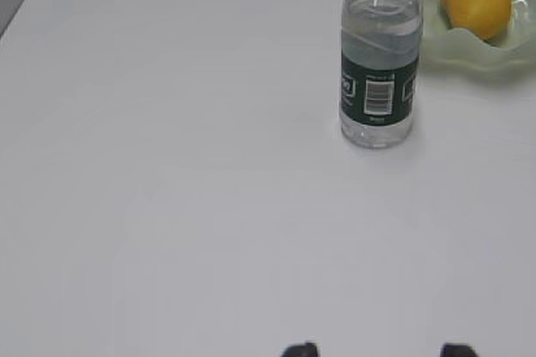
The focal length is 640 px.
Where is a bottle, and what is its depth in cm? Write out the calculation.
Position in the image: (382, 18)
Opposite edges: (341, 38), (419, 40)
Size in the image = sqrt((419 - 341)^2 + (40 - 38)^2) = 78 px
Real size ≈ 5.5 cm
Distance = focal length * real size / size in the image = 640 * 5.5 / 78 = 45.1 cm
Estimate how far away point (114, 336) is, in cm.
38.4
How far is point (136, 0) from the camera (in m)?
0.64
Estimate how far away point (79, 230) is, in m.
0.44
